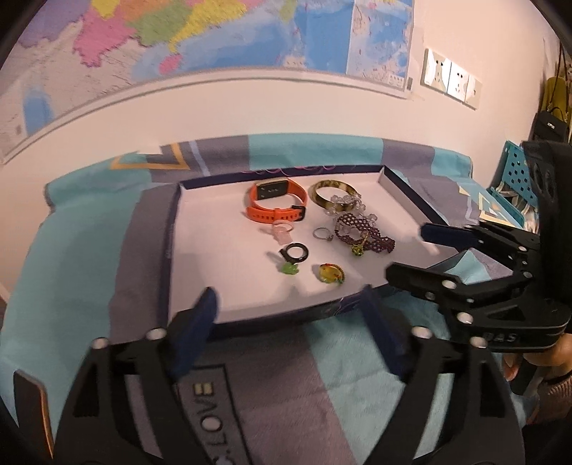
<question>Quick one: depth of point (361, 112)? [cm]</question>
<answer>34.1 cm.</answer>
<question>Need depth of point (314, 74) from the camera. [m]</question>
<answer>0.281 m.</answer>
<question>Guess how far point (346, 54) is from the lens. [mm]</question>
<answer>262 mm.</answer>
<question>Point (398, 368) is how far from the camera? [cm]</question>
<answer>6.1 cm.</answer>
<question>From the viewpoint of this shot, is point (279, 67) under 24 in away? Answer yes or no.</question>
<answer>Yes.</answer>
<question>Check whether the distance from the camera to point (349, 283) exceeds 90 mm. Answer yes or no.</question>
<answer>Yes.</answer>
